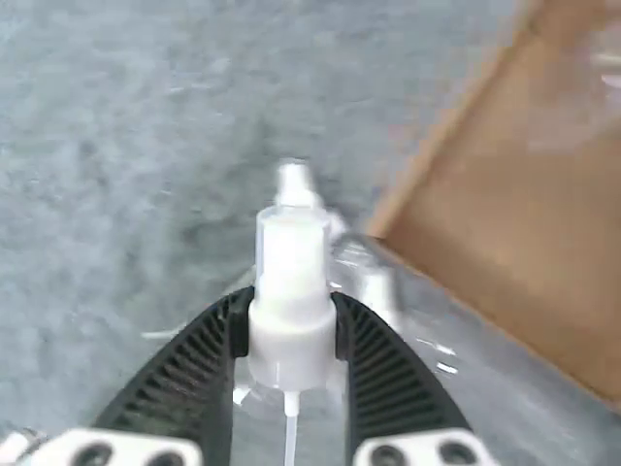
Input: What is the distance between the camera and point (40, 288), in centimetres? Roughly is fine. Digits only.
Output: 29
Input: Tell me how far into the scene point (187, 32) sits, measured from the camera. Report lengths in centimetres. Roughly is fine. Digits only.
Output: 27
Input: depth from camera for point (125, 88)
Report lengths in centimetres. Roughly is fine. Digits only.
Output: 28
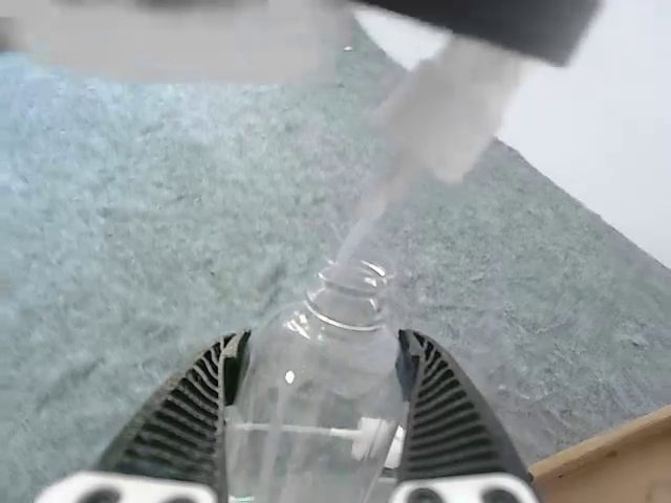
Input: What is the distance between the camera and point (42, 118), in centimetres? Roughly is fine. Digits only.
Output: 39
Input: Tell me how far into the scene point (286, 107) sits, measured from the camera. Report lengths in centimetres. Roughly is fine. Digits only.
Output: 50
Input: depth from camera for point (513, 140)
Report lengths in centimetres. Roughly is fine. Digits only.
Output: 52
